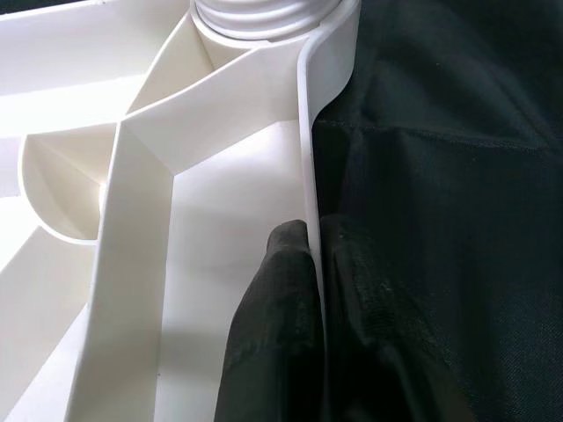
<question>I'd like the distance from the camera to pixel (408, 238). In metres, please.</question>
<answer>0.112 m.</answer>
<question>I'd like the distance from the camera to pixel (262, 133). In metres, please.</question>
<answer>0.146 m.</answer>
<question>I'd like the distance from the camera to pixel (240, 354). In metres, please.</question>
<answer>0.058 m.</answer>
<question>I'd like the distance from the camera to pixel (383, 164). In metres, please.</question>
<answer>0.125 m.</answer>
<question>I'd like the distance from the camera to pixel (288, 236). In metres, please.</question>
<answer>0.081 m.</answer>
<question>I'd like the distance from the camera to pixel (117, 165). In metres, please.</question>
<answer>0.117 m.</answer>
